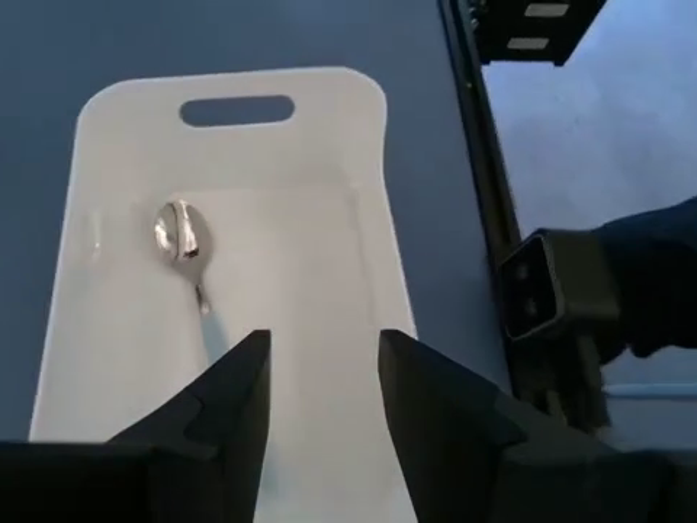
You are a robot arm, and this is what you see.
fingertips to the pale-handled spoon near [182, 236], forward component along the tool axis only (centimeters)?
15.7 centimeters from the fingertips.
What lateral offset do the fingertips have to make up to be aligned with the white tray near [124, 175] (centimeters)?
Maybe 9.3 centimeters left.
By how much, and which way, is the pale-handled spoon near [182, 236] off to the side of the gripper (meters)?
That's 0.065 meters left.
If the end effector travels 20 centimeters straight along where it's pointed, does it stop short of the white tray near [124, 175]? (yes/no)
no
